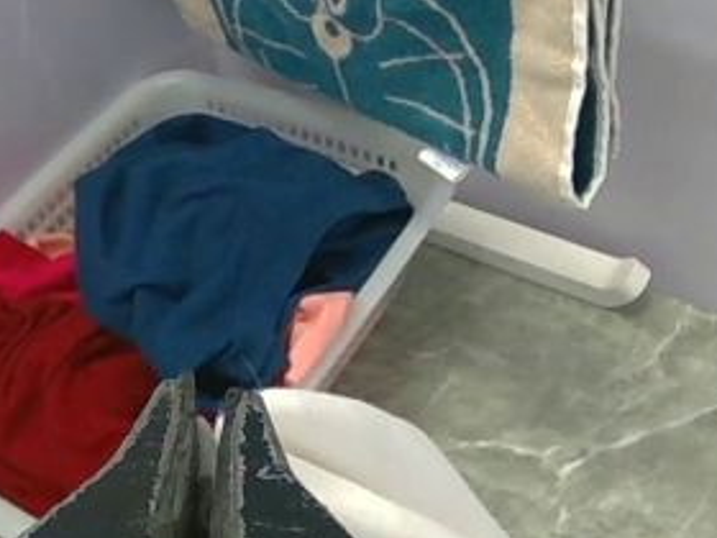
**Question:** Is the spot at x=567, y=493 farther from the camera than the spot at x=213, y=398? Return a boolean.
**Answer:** true

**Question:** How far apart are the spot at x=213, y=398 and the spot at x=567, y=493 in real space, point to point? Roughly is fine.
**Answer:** 23 centimeters

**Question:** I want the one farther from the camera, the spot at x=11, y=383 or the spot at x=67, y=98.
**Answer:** the spot at x=67, y=98

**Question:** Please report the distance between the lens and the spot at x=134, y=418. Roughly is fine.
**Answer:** 55 centimeters

